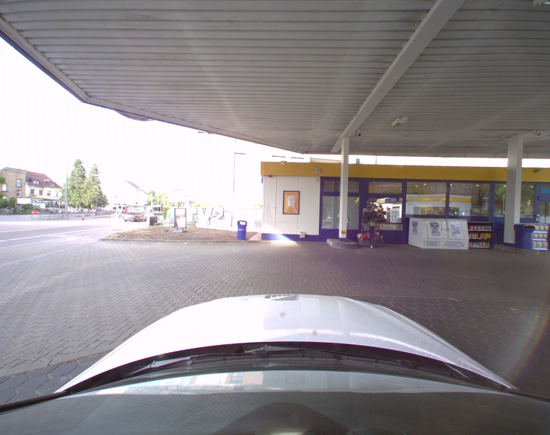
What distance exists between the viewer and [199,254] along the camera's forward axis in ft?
23.4

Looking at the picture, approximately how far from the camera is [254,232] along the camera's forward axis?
46.9 feet

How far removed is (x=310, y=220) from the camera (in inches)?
367

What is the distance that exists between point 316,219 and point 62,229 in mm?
21380

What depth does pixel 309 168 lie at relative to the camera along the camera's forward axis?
9.23m

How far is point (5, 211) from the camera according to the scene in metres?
33.4

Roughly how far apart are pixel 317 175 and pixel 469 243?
6957 millimetres

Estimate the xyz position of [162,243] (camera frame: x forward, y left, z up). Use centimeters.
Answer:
(981, 555, -127)

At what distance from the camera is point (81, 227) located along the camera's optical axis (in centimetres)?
1889

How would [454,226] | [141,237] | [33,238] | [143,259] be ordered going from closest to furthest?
1. [143,259]
2. [454,226]
3. [141,237]
4. [33,238]

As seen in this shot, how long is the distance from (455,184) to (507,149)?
215 cm

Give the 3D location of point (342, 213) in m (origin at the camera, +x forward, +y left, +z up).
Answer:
(8.39, -2.60, 0.11)

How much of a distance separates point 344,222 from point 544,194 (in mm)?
9033

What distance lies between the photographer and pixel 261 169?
30.4 ft

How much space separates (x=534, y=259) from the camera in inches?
268

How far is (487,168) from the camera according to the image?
898 centimetres

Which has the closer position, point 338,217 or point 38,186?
point 338,217

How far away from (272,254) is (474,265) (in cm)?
602

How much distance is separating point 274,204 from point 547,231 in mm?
11274

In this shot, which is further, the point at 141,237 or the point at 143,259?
the point at 141,237

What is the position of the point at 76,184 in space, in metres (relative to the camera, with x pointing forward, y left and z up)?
(62.97, 62.00, 9.57)

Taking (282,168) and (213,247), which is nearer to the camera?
(213,247)

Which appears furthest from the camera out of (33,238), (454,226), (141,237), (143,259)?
(33,238)
